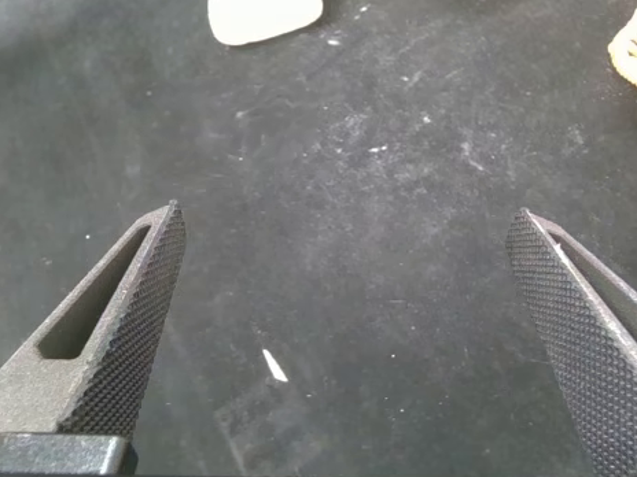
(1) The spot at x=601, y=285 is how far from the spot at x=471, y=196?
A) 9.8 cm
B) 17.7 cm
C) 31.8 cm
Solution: B
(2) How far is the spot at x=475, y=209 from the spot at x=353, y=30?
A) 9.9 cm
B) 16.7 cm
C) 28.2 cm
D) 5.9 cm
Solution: B
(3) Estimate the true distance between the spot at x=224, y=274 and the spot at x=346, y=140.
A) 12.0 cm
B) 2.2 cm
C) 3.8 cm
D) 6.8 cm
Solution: A
